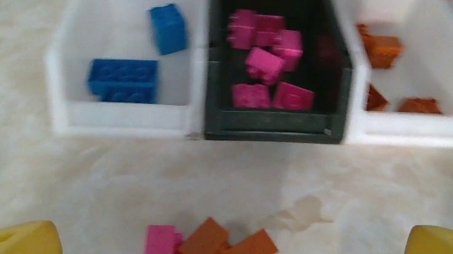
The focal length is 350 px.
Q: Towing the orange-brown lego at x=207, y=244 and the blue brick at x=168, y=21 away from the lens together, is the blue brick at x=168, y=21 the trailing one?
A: no
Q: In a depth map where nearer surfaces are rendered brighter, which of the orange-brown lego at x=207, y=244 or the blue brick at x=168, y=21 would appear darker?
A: the blue brick
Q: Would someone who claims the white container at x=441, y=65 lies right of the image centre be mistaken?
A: no
